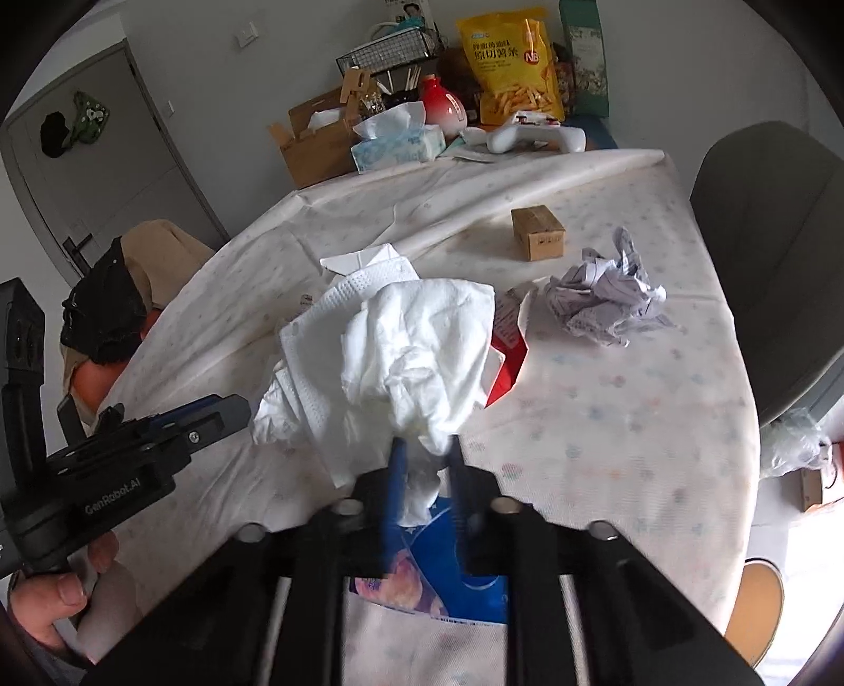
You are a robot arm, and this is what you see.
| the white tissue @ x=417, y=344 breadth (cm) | 5.5 |
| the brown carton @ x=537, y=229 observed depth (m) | 0.216 |
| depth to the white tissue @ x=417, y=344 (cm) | 12.9 |
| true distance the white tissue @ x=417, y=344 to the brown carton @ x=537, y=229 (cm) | 15.4 |
